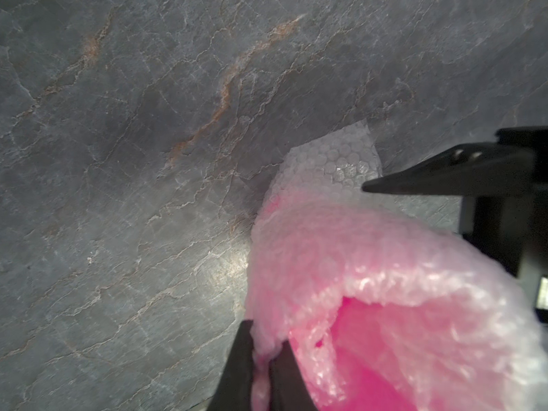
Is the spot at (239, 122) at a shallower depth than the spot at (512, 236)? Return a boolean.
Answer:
False
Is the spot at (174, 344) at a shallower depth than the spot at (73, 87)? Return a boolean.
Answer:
False
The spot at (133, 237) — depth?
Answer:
Approximately 21.2 centimeters.
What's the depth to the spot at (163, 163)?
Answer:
Approximately 20.7 centimeters.
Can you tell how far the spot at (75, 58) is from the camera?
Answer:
Approximately 17.7 centimeters.
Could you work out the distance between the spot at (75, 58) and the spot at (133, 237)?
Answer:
Approximately 15.0 centimeters.
